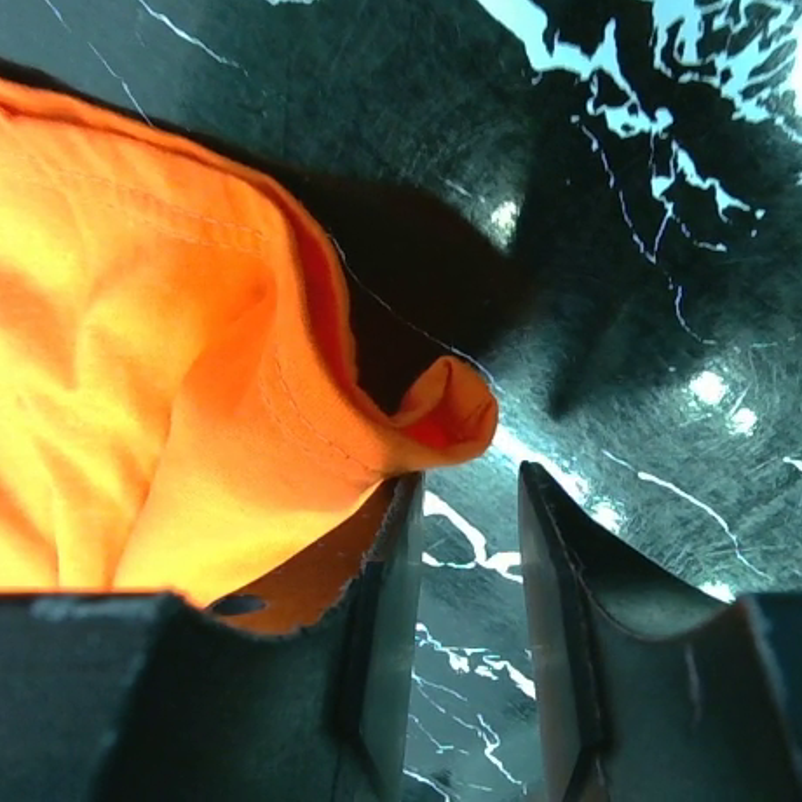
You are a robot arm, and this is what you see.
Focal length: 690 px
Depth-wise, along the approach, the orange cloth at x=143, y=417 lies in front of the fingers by 3.0 centimetres.
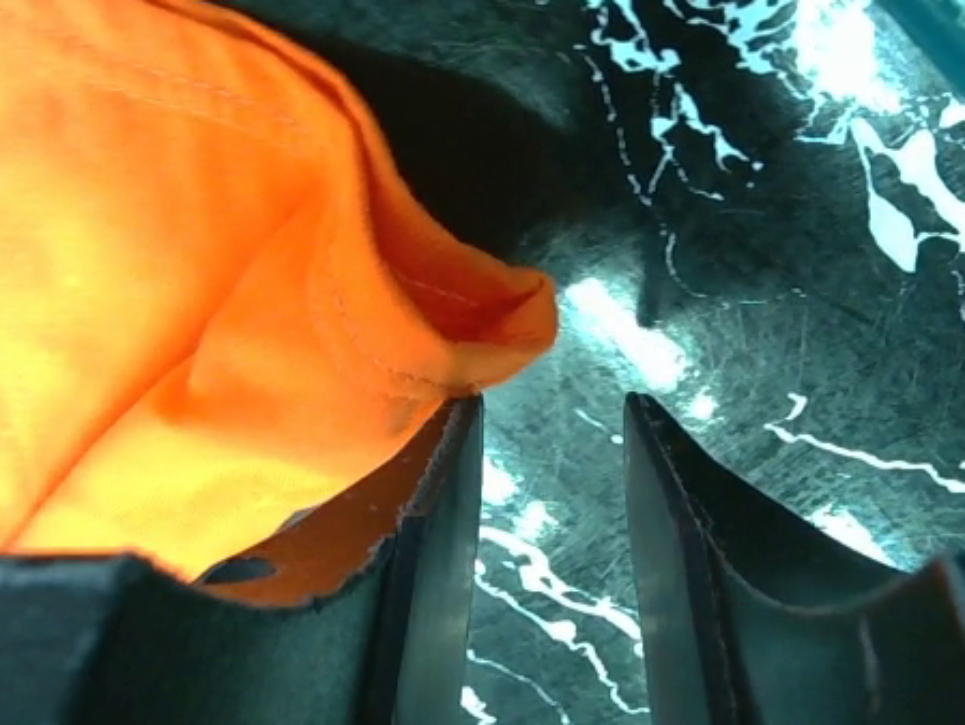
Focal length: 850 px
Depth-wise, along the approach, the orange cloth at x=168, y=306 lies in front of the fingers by 3.0 centimetres.
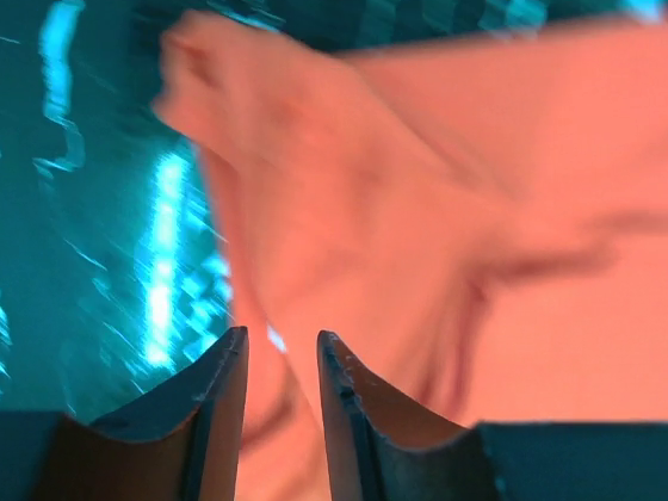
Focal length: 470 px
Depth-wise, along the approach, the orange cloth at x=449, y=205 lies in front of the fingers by 9.4 centimetres.
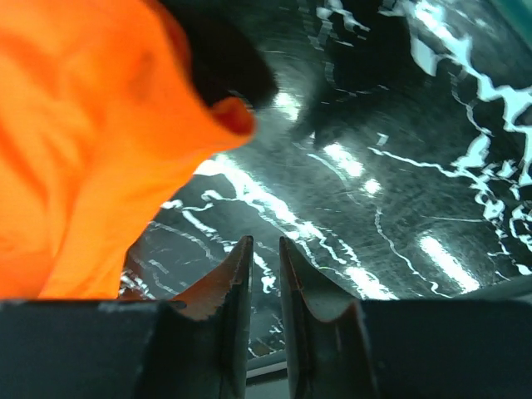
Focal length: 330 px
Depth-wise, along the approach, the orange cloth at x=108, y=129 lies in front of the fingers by 6.1 centimetres.
